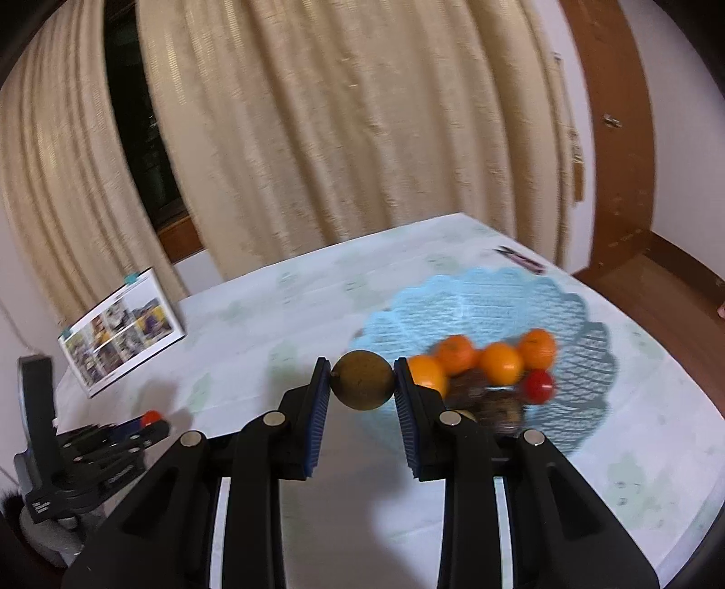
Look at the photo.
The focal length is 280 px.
Estimate how far from the lens the spot at x=176, y=274 is. Tell me briefly. -> Looks like 719mm.
What depth would a depth sensor at the camera report for the spot at x=361, y=359? Tell me briefly. -> That's 113mm.
dist the spot at x=253, y=80 to the spot at x=188, y=306? Tell me briefly. -> I'd say 579mm.
